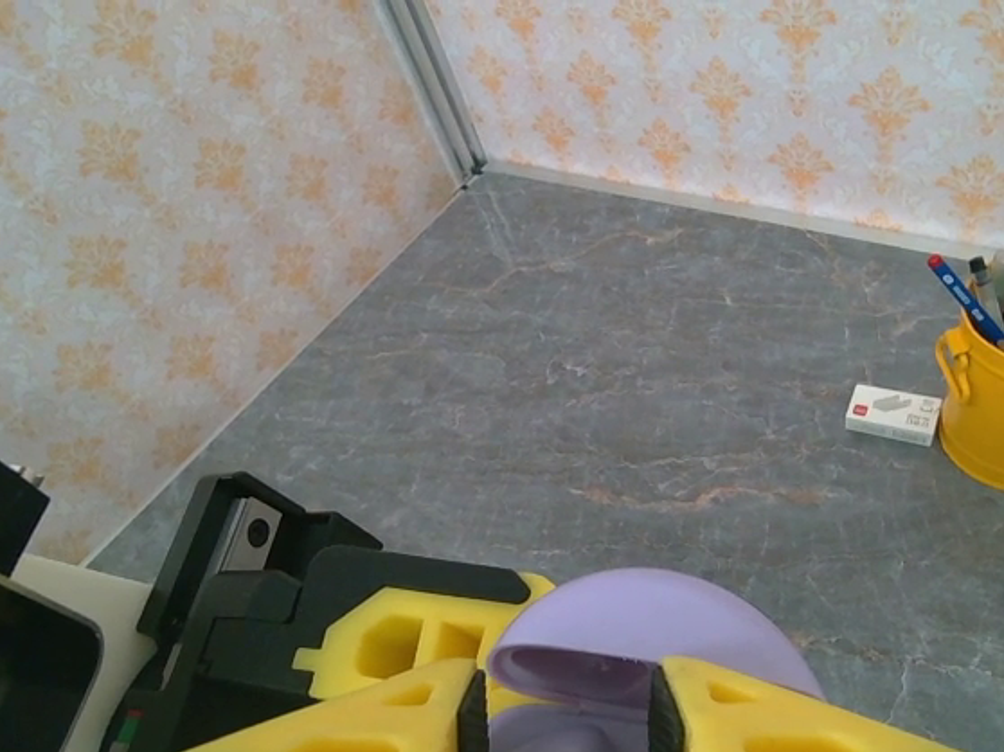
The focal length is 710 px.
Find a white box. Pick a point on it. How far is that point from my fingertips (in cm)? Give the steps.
Where the fingertips would meet: at (571, 690), depth ≈ 9.3 cm
White box: at (882, 412), depth ≈ 46.6 cm
Ahead = object depth - fingertip depth = 46.6 - 9.3 = 37.3 cm
Right of the fingertips ≈ 20.8 cm
Down from the fingertips ≈ -4.4 cm
Distance = √(ahead² + right² + down²) = √(37.3² + 20.8² + (-4.4)²) = 42.9 cm
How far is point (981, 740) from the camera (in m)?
0.35
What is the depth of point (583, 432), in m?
0.55
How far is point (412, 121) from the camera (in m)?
0.82
